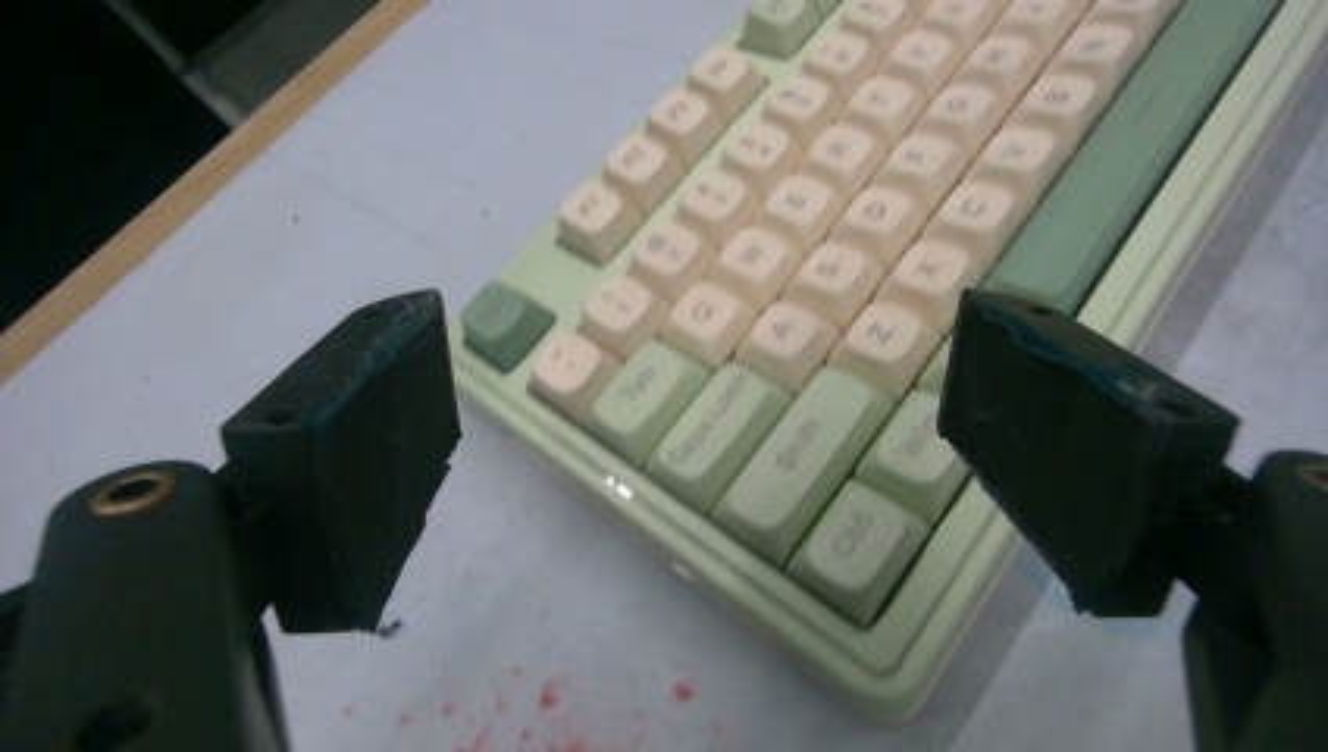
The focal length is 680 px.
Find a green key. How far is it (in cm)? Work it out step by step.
Location: (505, 321)
Edges: (479, 355), (524, 295)
Size in the image = √((524 - 479)² + (355 - 295)²) = 75 px
Physical size ≈ 1.9 cm
Depth = focal length · physical size / size in the image = 680 · 1.9 / 75 = 17.2 cm
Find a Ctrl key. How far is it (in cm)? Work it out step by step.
Location: (856, 556)
Edges: (826, 600), (890, 503)
Size in the image = √((890 - 826)² + (600 - 503)²) = 116 px
Physical size ≈ 2.1 cm
Depth = focal length · physical size / size in the image = 680 · 2.1 / 116 = 12.3 cm
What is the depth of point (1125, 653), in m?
0.125
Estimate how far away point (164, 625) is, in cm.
5.4
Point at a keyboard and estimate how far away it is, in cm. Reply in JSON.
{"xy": [897, 151], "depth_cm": 16.5}
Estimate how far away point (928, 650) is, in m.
0.119
